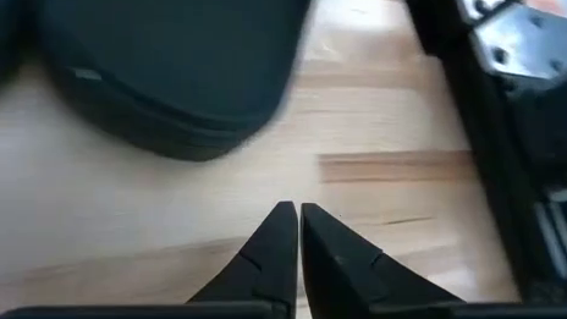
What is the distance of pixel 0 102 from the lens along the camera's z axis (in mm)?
112

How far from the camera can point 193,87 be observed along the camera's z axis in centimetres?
11.3

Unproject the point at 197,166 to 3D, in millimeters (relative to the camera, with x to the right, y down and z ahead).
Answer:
(-29, 2, 134)

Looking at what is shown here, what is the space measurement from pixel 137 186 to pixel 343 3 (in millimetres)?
140

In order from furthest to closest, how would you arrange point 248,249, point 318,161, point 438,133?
point 438,133, point 318,161, point 248,249

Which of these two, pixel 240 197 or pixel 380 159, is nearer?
pixel 240 197

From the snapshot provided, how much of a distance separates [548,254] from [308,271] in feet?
0.476

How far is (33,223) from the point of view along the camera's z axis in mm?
106

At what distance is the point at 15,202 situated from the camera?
0.106m

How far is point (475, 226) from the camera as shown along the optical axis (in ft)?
0.618

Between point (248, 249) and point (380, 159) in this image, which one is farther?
point (380, 159)

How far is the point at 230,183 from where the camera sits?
0.138 meters

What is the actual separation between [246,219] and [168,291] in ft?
0.113

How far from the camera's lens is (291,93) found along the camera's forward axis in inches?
6.52

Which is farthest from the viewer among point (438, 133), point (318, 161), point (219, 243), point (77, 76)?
point (438, 133)

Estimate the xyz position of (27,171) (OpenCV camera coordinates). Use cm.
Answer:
(-7.2, 0.3, 10.9)

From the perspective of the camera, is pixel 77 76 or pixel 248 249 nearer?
pixel 248 249

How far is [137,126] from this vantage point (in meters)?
0.112

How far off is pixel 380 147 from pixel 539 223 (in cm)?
8.3

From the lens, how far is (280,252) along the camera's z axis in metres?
0.074

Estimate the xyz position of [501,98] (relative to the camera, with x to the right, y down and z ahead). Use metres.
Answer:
(0.108, -0.030, 0.200)

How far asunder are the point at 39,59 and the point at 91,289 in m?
0.072
